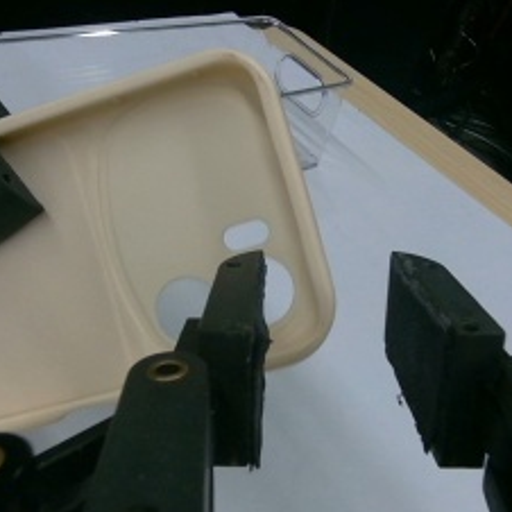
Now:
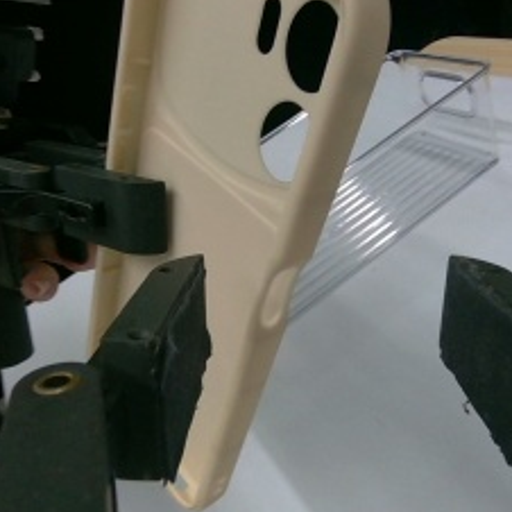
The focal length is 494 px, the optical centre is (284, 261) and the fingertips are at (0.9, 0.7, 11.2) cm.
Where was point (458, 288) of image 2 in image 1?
[395, 284]
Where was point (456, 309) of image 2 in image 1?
[394, 304]
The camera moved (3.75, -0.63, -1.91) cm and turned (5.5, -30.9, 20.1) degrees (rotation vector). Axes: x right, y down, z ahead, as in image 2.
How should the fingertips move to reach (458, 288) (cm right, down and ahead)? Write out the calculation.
Same point in image 1: (395, 284)
Lens distortion: small
Without the rotation = (395, 284) rotated by (-5.5, 30.9, -20.1) degrees = (761, 236)
Parallax in x = 761 - 458 = 303 px
Pixels from centre = 761 - 284 = 477 px
Depth = (focal length · move right - pixels from centre · move ahead) / parallax = (494 · 3.75 - 477 · (-1.91)) / 303 = (1852.5 - (-911.07)) / 303 = 2763.57 / 303 = 9.1 cm
Right of the camera = (x - centre x) · depth / focal length = (458 - 284) · 9.1 / 494 = 3.2 cm
Down from the camera = (y - centre y) · depth / focal length = (288 - 261) · 9.1 / 494 = 0.5 cm
From the fingertips = (right, down, depth) - fingertips = (3.2, 0.5, 9.1) - (0.9, 0.7, 11.2) = (2.3, -0.2, -2.1) cm
Between the fingers? maybe
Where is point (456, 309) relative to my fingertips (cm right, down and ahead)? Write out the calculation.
Same point in image 1: (394, 304)
Lens distortion: small
Without the rotation = (394, 304) rotated by (-5.5, 30.9, -20.1) degrees = (772, 262)
Parallax in x = 772 - 456 = 316 px
Pixels from centre = 772 - 284 = 488 px
Depth = (focal length · move right - pixels from centre · move ahead) / parallax = (494 · 3.75 - 488 · (-1.91)) / 316 = (1852.5 - (-932.08)) / 316 = 2784.58 / 316 = 8.8 cm
Right of the camera = (x - centre x) · depth / focal length = (456 - 284) · 8.8 / 494 = 3.1 cm
Down from the camera = (y - centre y) · depth / focal length = (309 - 261) · 8.8 / 494 = 0.9 cm
From the fingertips = (right, down, depth) - fingertips = (3.1, 0.9, 8.8) - (0.9, 0.7, 11.2) = (2.2, 0.2, -2.4) cm
Between the fingers? maybe
